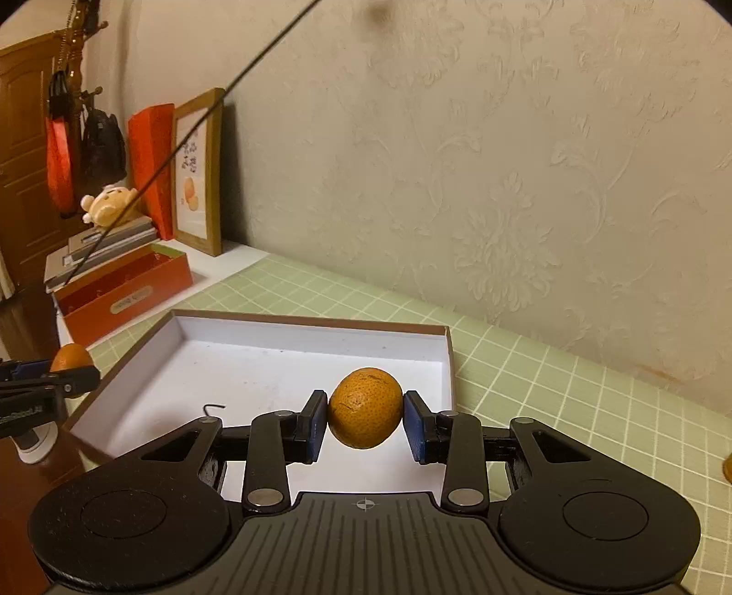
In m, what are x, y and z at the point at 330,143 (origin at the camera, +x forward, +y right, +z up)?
(0.459, -0.048, 0.252)

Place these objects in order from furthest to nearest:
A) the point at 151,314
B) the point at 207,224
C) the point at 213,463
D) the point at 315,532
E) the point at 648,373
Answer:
1. the point at 207,224
2. the point at 151,314
3. the point at 648,373
4. the point at 213,463
5. the point at 315,532

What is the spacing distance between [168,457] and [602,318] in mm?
407

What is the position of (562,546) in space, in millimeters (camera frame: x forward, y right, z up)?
(40, 32, -38)

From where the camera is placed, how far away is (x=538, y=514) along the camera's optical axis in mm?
49

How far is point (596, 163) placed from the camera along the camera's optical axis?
25.9 cm

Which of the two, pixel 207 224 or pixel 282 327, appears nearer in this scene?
pixel 282 327

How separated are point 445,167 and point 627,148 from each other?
215mm

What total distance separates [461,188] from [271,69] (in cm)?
38.9

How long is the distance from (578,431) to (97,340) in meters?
0.613

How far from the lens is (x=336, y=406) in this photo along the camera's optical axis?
0.128 meters

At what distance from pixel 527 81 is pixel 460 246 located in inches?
8.58

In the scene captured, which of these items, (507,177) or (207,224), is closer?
(507,177)

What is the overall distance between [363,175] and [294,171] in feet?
0.479

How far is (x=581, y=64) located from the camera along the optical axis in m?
0.216

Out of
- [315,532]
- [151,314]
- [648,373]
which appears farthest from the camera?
[151,314]

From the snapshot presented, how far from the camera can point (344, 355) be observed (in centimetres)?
36.0

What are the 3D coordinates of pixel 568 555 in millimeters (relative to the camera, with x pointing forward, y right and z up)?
(37, 33, -38)

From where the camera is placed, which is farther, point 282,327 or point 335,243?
point 335,243

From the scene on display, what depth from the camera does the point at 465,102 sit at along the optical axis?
31.9cm

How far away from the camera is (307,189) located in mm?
529

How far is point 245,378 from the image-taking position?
1.092 ft

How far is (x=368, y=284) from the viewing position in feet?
1.621
